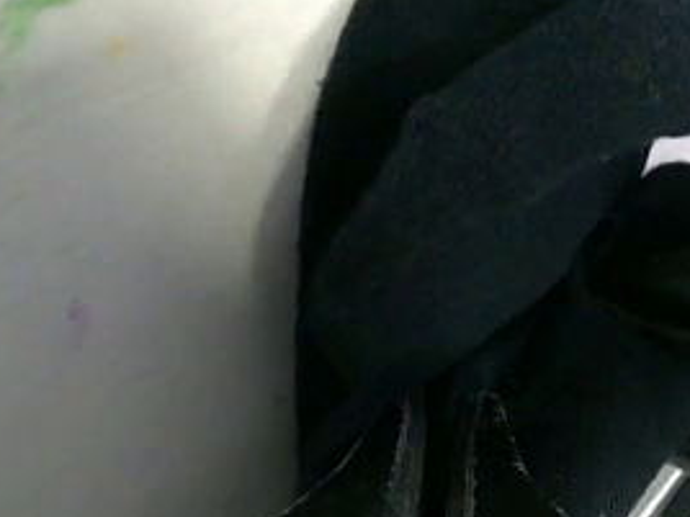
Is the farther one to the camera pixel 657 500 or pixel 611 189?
pixel 657 500

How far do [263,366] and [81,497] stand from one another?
2.6cm

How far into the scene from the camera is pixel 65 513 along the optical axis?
0.110 meters

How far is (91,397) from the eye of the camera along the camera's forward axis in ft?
0.346

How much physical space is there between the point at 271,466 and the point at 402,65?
0.185 ft

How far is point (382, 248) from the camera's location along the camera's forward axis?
12.0 centimetres

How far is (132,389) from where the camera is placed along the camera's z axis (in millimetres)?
110

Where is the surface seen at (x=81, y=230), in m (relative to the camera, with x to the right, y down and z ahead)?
(-0.024, -0.003, 0.096)

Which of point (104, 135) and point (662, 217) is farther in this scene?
point (662, 217)

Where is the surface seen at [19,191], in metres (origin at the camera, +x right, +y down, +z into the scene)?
(-0.027, -0.006, 0.089)

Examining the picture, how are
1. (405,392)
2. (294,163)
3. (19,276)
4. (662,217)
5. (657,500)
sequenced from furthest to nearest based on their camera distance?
(657,500) → (662,217) → (405,392) → (294,163) → (19,276)

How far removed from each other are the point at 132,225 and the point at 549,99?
1.88 inches

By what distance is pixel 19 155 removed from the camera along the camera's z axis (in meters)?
0.088

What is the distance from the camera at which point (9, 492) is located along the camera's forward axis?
10.3 cm

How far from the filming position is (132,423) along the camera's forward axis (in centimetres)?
11.2

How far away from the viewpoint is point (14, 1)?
0.268 feet

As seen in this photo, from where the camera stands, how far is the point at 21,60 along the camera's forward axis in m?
0.084

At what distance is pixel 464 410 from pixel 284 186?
0.038m

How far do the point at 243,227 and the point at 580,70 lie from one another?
4.2 centimetres

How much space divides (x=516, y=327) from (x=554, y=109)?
0.044 meters

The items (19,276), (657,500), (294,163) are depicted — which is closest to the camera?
(19,276)

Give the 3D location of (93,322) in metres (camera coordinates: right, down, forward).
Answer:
(-0.024, 0.006, 0.102)

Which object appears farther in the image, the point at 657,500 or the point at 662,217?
the point at 657,500
